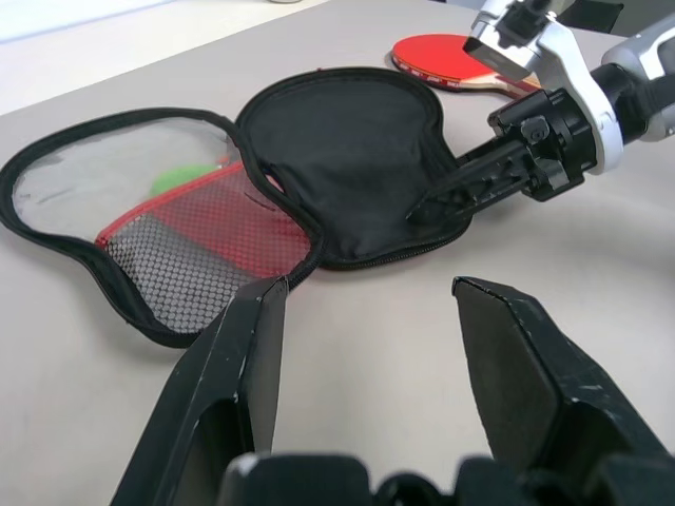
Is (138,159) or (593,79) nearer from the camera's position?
(593,79)

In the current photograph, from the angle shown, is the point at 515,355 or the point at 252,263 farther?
the point at 252,263

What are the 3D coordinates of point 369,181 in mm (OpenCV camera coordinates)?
(24, -56, 320)

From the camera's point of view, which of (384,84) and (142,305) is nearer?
(142,305)

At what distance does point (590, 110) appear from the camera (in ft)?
0.747

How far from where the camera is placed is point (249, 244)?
0.887 feet

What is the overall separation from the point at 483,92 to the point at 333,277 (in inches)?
13.16

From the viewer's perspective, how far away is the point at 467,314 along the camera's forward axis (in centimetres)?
9.9

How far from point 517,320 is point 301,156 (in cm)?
29.1

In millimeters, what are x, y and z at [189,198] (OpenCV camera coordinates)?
(-106, -41, 297)

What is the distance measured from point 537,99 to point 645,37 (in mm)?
62

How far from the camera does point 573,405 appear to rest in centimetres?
6.1

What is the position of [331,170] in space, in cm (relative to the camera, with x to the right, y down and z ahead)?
(-0.5, -6.7, 32.9)

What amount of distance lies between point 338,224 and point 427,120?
0.557 feet

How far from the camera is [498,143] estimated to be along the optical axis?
0.266 m

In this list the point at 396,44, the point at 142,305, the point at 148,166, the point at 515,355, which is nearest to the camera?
the point at 515,355

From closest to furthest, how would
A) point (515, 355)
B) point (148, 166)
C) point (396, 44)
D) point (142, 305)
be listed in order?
point (515, 355) → point (142, 305) → point (148, 166) → point (396, 44)

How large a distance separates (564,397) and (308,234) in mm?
223

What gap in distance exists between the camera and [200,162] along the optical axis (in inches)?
13.78

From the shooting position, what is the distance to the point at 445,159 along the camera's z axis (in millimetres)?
334

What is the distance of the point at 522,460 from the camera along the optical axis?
0.069 metres

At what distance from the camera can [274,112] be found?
40.2 cm

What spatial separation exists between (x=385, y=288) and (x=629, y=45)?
7.70 inches
